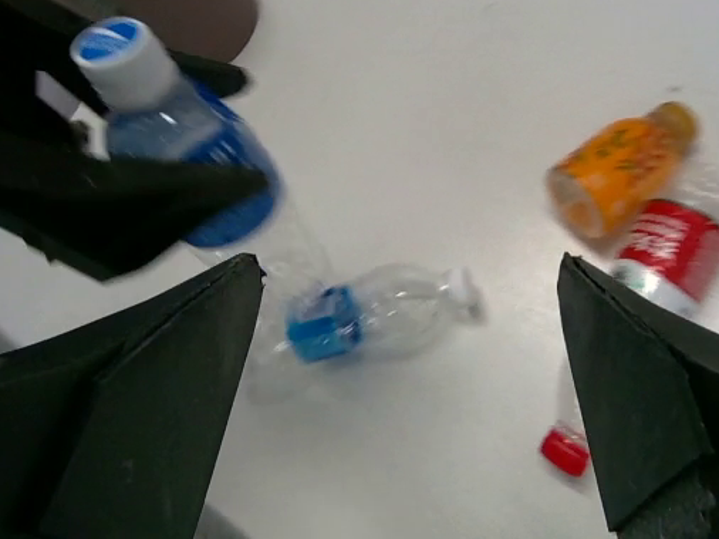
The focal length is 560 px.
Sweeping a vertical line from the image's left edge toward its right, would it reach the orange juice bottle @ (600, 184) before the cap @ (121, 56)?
no

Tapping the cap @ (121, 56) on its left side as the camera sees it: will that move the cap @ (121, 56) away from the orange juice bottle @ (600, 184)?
no

